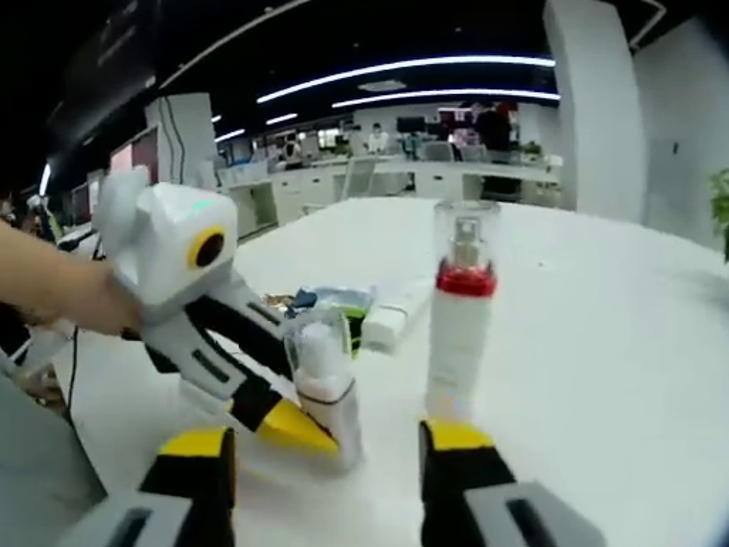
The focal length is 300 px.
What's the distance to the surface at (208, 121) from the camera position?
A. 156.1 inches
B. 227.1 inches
A
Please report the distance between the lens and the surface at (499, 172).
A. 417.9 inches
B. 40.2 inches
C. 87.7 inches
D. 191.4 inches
C
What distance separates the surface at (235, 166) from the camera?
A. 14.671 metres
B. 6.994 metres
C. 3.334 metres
C
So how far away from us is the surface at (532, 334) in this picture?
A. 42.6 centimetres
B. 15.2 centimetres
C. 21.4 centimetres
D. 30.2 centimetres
D
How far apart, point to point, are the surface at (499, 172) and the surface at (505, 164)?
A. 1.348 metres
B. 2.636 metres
A
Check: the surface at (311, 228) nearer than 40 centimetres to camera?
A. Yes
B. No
B
